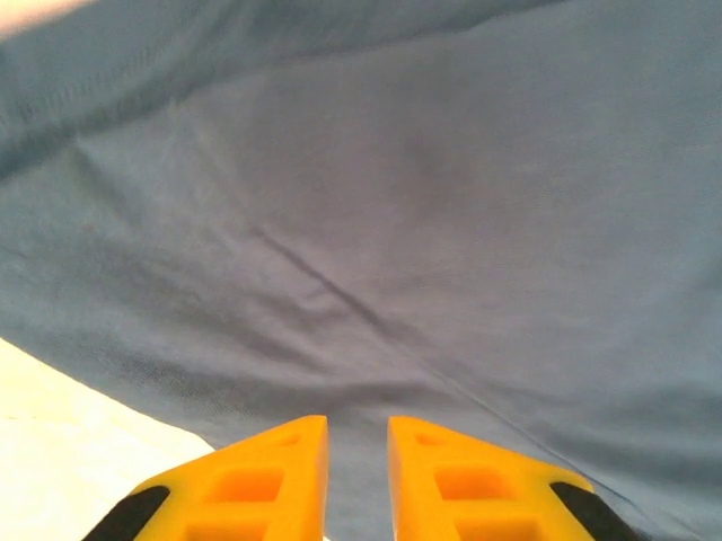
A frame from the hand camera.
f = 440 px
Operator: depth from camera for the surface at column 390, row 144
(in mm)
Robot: 129 millimetres.
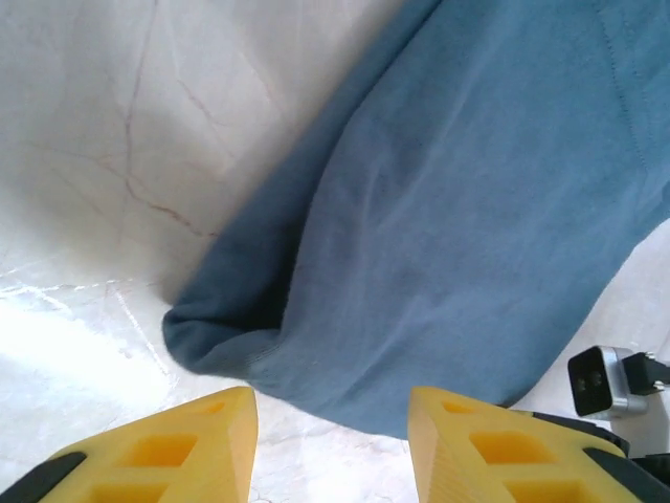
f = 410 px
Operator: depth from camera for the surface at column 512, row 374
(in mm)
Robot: 235 millimetres.
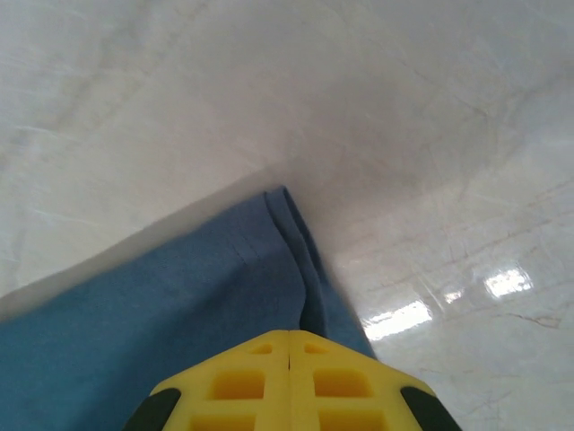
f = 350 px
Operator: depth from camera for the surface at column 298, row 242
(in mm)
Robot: 129 millimetres.
